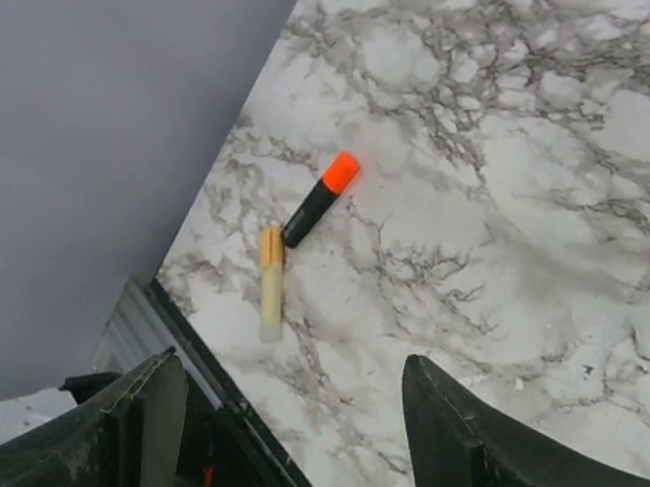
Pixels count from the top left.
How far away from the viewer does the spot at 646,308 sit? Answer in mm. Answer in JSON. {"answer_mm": 363}
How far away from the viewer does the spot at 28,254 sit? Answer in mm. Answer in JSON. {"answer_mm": 723}
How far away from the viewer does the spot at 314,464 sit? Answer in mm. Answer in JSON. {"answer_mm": 503}
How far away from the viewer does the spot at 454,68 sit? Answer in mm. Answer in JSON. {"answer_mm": 526}
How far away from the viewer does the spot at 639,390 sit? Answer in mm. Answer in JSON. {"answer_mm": 351}
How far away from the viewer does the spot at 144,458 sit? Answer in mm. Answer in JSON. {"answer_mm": 108}
